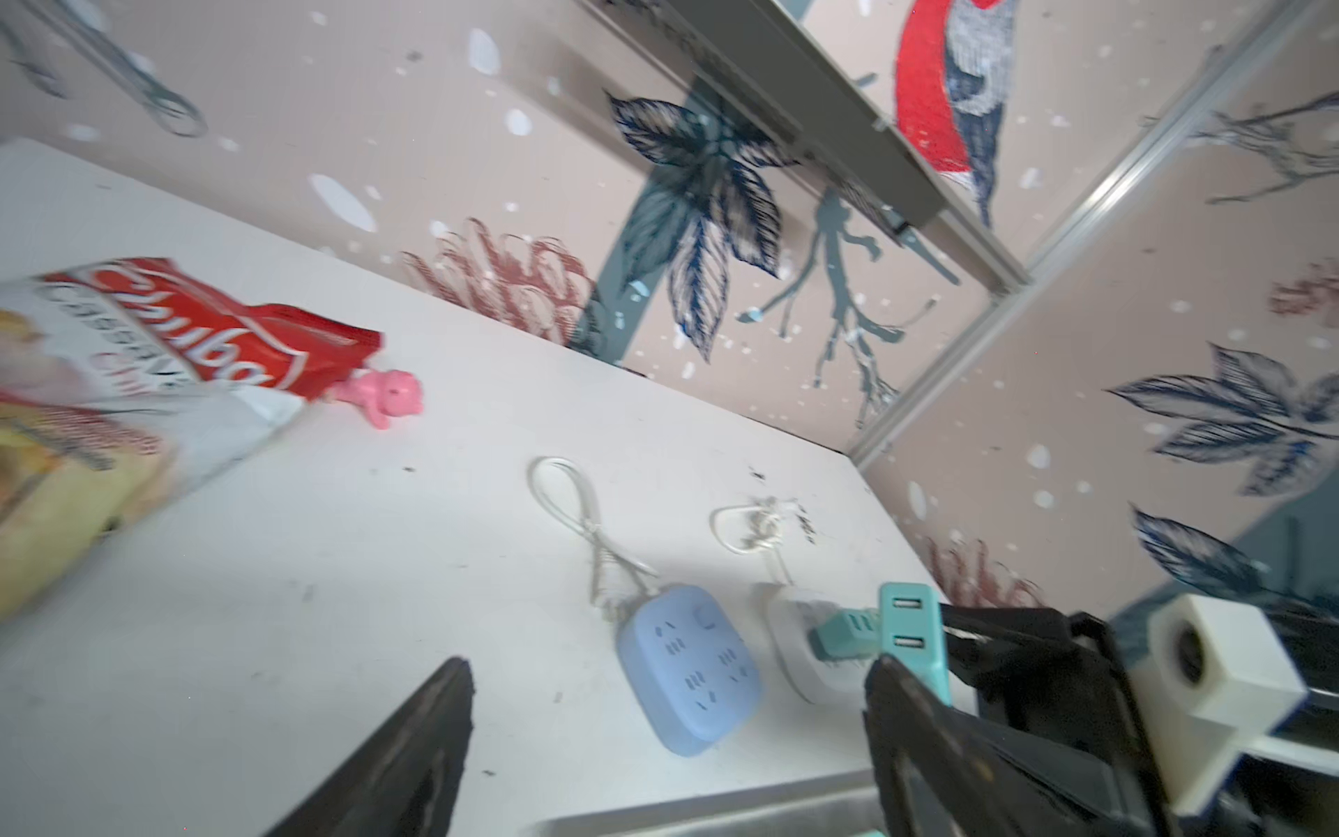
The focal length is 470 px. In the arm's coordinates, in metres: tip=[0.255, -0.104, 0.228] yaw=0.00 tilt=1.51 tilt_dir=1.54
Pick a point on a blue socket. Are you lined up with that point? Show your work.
Blue socket: at (689, 670)
Spot straight below the gripper: below the image
Error right in the image ~ 0.142 m
Error up in the image ~ 0.150 m
Image right, in the arm's axes = (cos(yaw), sin(yaw)) = (cos(0.00), sin(0.00)) = (1.000, 0.000)
Image up, in the arm's axes = (-sin(yaw), cos(yaw)) = (0.000, 1.000)
Move = error right * image right + error up * image up = 0.142 * (1.000, 0.000) + 0.150 * (0.000, 1.000) = (0.142, 0.150) m
Target = tip + move = (0.255, -0.104) + (0.142, 0.150) = (0.397, 0.046) m
Distance to move = sqrt(0.142**2 + 0.150**2) = 0.207 m
Lined up (within 0.02 m)? 0.207 >= 0.02, so no
